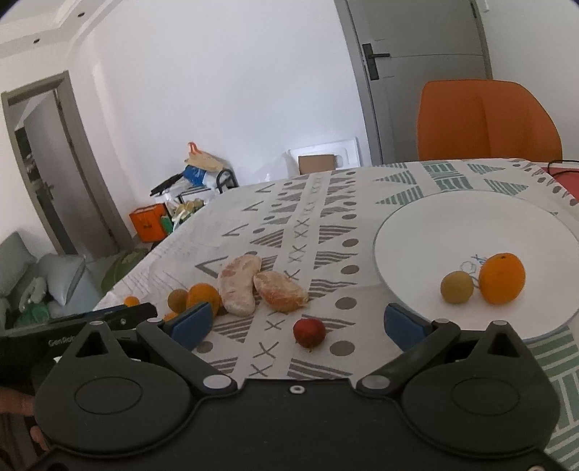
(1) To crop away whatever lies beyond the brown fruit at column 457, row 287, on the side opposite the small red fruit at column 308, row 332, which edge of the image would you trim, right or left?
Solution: Right
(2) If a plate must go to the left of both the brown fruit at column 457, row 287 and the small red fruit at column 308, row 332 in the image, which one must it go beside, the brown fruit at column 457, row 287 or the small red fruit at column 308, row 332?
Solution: The small red fruit
